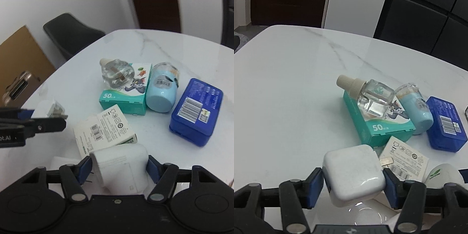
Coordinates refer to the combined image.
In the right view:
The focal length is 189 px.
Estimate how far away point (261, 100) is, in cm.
25.5
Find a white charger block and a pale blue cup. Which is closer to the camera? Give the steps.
White charger block: at (353, 174), depth: about 12.8 cm
Pale blue cup: at (416, 108), depth: about 25.6 cm
Depths: 12.8 < 25.6
Closer to the camera: white charger block
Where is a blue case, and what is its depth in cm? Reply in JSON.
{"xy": [445, 124], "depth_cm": 26.6}
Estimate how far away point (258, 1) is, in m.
1.617
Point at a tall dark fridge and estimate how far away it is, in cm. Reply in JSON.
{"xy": [449, 0], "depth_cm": 91.1}
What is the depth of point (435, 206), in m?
0.092
